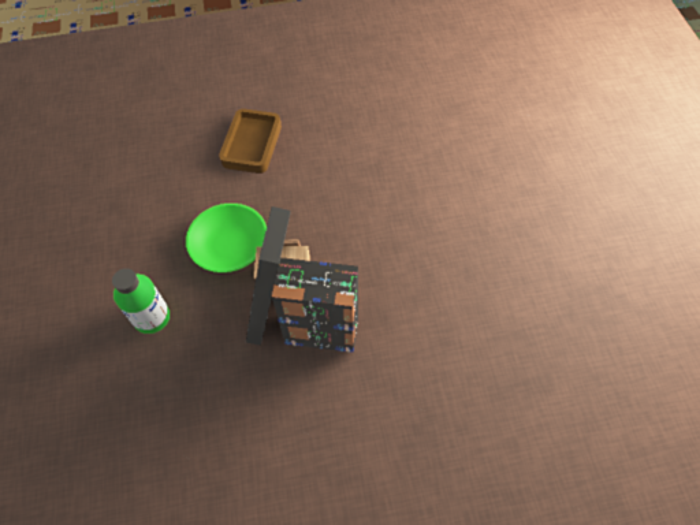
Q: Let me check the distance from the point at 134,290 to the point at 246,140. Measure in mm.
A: 359 millimetres
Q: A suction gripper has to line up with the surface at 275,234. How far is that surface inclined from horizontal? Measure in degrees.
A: 13 deg
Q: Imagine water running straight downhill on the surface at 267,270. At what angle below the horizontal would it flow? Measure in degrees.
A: 90 deg
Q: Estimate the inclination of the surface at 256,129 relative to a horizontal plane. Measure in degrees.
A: 0 deg
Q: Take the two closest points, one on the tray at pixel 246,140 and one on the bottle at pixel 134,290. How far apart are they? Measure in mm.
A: 253 millimetres
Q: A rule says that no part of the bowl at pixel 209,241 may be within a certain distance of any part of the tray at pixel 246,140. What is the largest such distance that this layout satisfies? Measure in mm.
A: 81 millimetres
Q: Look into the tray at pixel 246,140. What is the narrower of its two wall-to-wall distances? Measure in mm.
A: 64 millimetres
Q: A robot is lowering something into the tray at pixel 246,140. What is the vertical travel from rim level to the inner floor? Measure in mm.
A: 14 millimetres
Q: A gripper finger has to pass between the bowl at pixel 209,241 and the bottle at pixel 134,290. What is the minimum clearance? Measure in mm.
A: 70 millimetres
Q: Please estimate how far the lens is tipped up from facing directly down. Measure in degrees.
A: 30 deg
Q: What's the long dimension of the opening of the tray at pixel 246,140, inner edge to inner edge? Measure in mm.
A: 101 millimetres
